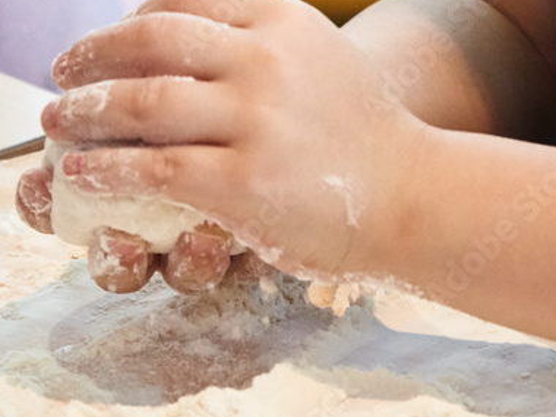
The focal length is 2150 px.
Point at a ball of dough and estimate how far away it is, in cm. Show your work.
Pixel: (116, 212)
Edges: (51, 193), (243, 248)
Size in the image = sqrt((243 - 51)^2 + (248 - 193)^2) = 200 px
Real size ≈ 6.0 cm
Depth = focal length * real size / size in the image = 2150 * 6.0 / 200 = 64.5 cm
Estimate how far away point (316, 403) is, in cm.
63.8
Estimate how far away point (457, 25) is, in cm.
82.8
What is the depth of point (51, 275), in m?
0.709
